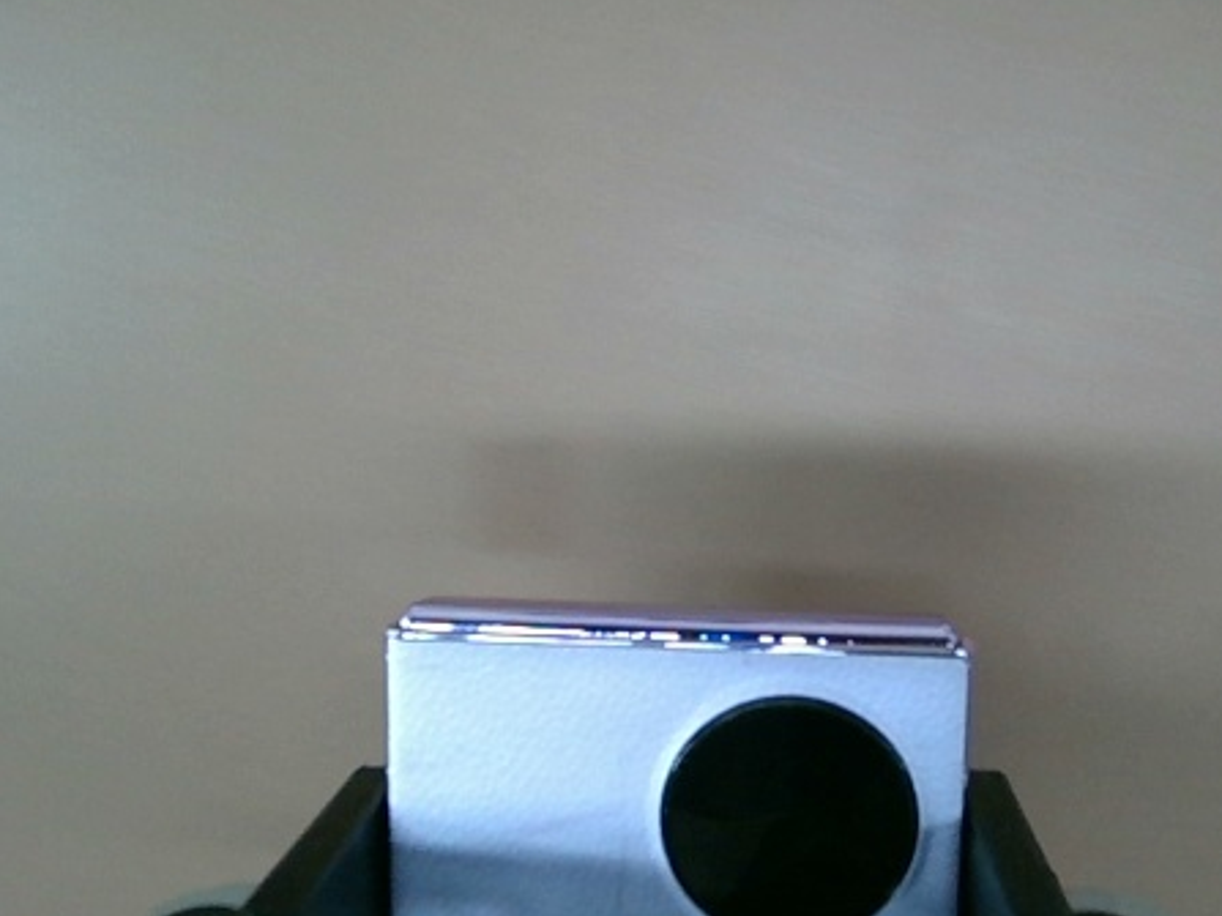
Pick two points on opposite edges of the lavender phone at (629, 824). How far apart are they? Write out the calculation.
True span ~ 7.0 cm
Edge pixels: (392, 824), (958, 824)
Apparent span = 958 - 392 = 566 px
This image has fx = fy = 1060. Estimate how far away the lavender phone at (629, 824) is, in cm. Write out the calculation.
Distance from the camera = focal length * true span / apparent span = 1060 * 7.0 / 566 = 13.1 cm
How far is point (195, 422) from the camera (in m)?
0.281
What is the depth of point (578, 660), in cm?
12.9
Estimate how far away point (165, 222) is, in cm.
28.0
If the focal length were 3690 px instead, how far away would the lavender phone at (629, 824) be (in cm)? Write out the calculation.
Distance from the camera = focal length * true span / apparent span = 3690 * 7.0 / 566 = 45.6 cm
